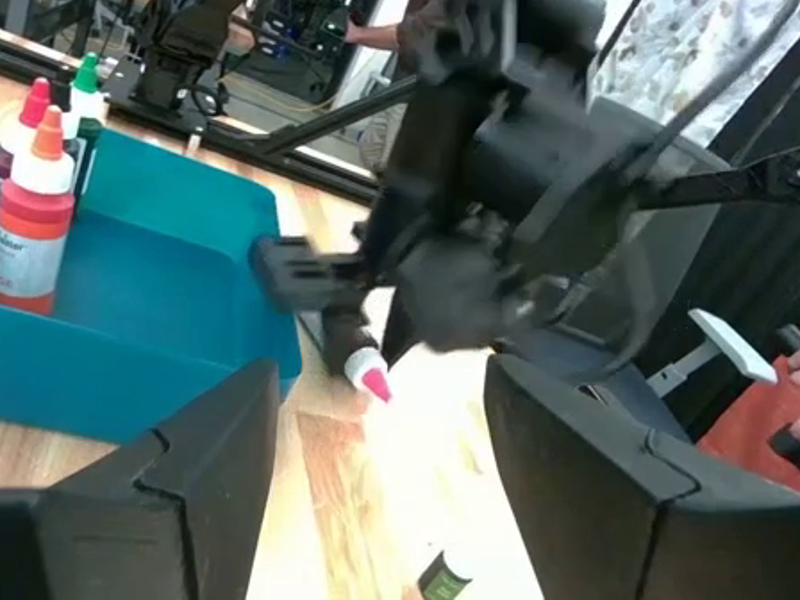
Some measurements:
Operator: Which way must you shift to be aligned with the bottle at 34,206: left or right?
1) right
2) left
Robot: 2)
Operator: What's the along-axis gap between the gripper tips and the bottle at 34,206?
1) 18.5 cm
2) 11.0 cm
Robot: 1)
